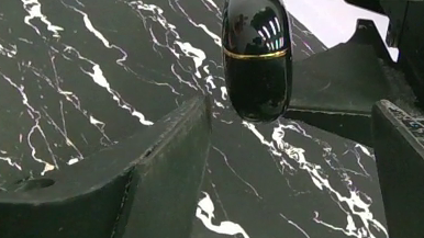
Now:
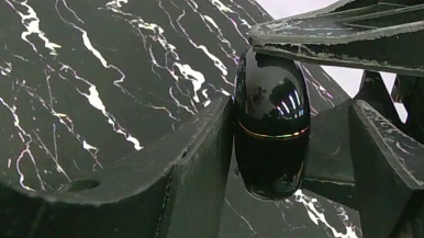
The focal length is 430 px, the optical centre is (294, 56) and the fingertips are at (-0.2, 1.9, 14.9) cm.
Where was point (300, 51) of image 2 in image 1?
out of view
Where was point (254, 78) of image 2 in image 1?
[236, 9]
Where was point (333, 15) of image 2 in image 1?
out of view
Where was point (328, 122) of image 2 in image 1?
[320, 63]
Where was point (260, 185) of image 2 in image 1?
[250, 110]
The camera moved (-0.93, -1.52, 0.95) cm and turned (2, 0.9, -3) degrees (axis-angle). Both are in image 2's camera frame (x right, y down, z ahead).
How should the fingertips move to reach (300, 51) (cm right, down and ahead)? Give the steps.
Match in image 1: out of view, so can't triangulate
Estimated depth: about 13.8 cm
Right of the camera = (x - centre x) * depth / focal length = (300 - 294) * 13.8 / 430 = 0.2 cm
Down from the camera = (y - centre y) * depth / focal length = (51 - 56) * 13.8 / 430 = -0.2 cm
From the fingertips = (right, down, depth) - fingertips = (0.2, -0.2, 13.8) - (-0.2, 1.9, 14.9) = (0.4, -2.1, -1.1) cm
Is that point where the fingertips would close? no
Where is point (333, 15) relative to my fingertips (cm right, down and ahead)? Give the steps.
Match in image 1: out of view, so can't triangulate
Estimated depth: about 16.1 cm
Right of the camera = (x - centre x) * depth / focal length = (333 - 294) * 16.1 / 430 = 1.5 cm
Down from the camera = (y - centre y) * depth / focal length = (15 - 56) * 16.1 / 430 = -1.5 cm
From the fingertips = (right, down, depth) - fingertips = (1.5, -1.5, 16.1) - (-0.2, 1.9, 14.9) = (1.7, -3.4, 1.2) cm
Is that point where the fingertips would close? no
